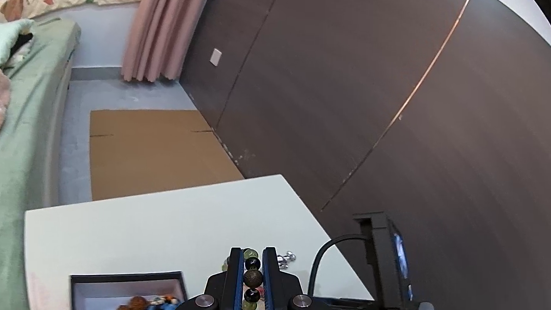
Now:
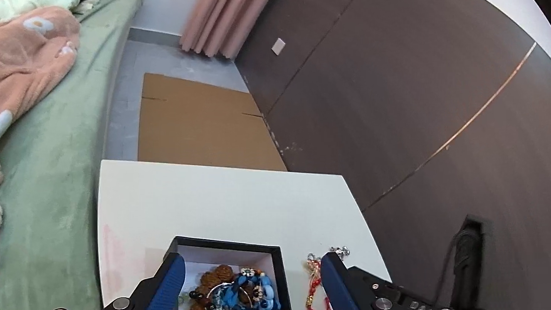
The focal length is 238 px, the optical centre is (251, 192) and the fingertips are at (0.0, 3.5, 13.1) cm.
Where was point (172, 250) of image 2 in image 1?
[72, 289]
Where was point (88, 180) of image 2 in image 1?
[19, 232]
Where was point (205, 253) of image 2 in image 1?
[115, 287]
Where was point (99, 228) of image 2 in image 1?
[27, 276]
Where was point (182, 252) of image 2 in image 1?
[83, 290]
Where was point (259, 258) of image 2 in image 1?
[172, 285]
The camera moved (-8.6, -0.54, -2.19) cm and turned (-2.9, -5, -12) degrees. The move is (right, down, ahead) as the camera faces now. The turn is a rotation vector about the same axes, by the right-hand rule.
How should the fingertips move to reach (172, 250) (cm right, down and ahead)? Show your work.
In image 1: (72, 289)
Lens distortion: too large to triangulate
Depth by eye ~ 18.3 cm
Right of the camera ~ -6.5 cm
Down from the camera ~ 4.7 cm
From the fingertips = (right, down, depth) - fingertips = (-6.5, 4.7, 18.3) - (0.0, 3.5, 13.1) = (-6.5, 1.2, 5.2) cm
Is that point where the fingertips would close? no
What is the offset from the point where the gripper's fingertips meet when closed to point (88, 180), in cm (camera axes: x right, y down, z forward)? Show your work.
In image 1: (19, 232)
Lens distortion: too large to triangulate
Depth by eye ~ 23.2 cm
Right of the camera ~ -19.1 cm
Down from the camera ~ -1.4 cm
From the fingertips = (right, down, depth) - fingertips = (-19.1, -1.4, 23.2) - (0.0, 3.5, 13.1) = (-19.1, -4.9, 10.1) cm
Is that point where the fingertips would close? no
